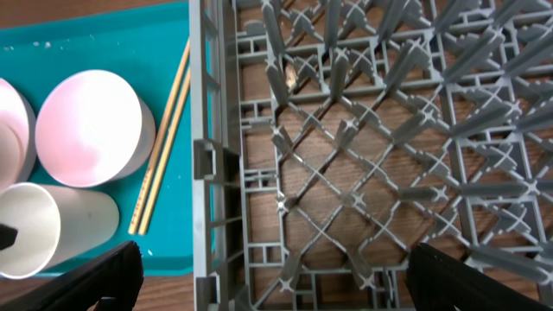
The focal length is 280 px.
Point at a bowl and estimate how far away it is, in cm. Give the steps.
Position in the image: (95, 120)
Edge pixels: (36, 144), (149, 110)
Size in pixels = sqrt((149 - 36)**2 + (144 - 110)**2) = 118 px
Real size ~ 11.7 cm
Depth = focal length * real size / size in pixels = 280 * 11.7 / 118 = 27.8 cm
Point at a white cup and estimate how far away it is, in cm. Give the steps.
Position in the image: (64, 218)
Edge pixels: (59, 187), (59, 263)
Size in pixels = 263 - 187 = 76 px
Real size ~ 6.4 cm
Depth = focal length * real size / size in pixels = 280 * 6.4 / 76 = 23.6 cm
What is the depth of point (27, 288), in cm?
31.6
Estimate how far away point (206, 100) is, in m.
0.211
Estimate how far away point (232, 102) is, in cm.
26.6
